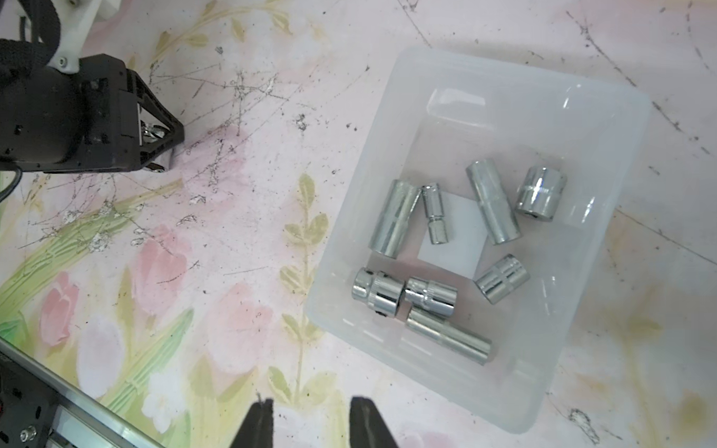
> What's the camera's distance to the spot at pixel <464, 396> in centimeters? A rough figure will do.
23 cm
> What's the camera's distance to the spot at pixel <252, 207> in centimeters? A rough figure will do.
28 cm
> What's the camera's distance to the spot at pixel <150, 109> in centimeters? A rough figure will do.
25 cm
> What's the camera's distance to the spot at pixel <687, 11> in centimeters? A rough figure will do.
23 cm
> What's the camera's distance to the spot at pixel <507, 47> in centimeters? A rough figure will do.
25 cm
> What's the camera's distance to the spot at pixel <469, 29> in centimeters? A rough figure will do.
26 cm
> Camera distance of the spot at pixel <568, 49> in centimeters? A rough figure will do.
24 cm
